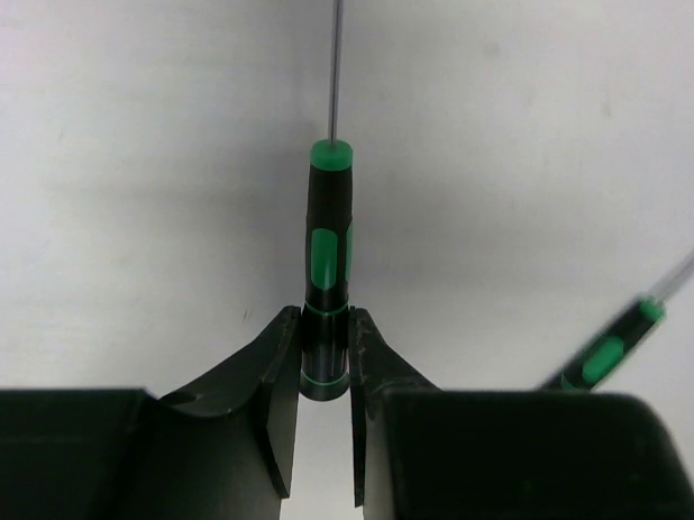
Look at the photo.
| green-and-black thin-shafted screwdriver pixel | (328, 236) |
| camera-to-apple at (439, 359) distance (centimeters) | Can't see any apple |
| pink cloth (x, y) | No pink cloth in view |
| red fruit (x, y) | No red fruit visible |
